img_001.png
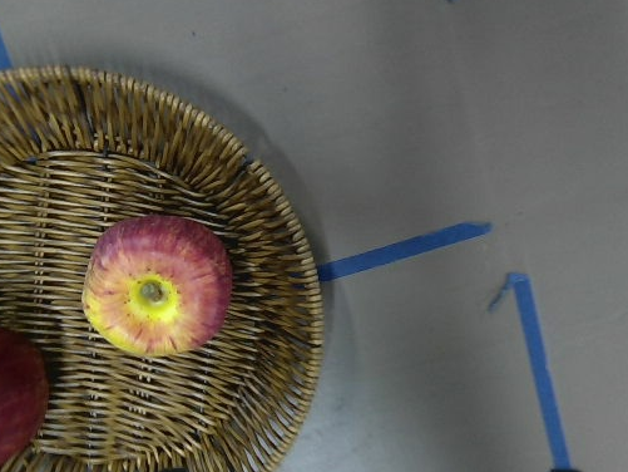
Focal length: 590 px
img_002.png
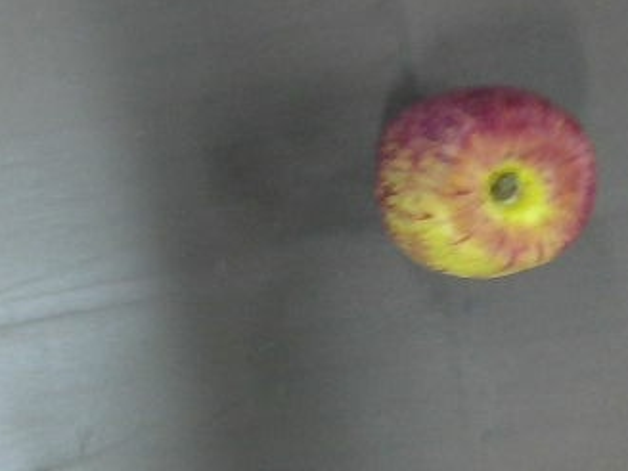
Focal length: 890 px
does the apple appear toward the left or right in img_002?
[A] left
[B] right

B

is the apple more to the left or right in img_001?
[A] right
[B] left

B

